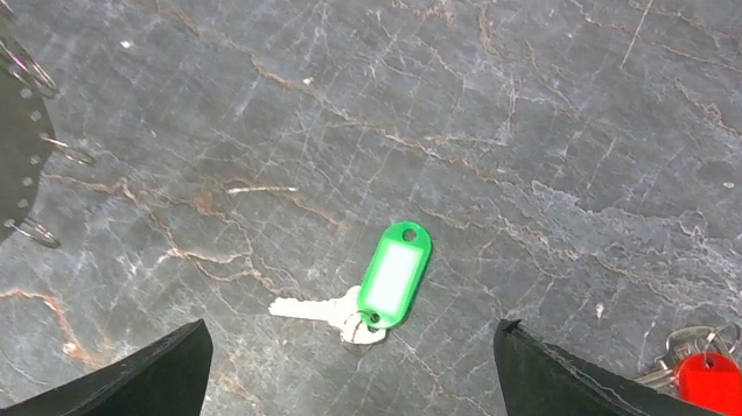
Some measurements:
Seen from the wrist camera, the red key at pixel (711, 389) is offset from the fingertips by 13 centimetres right.
Measured at the fingertips, my distance to the green key at pixel (394, 270) is 7 centimetres.
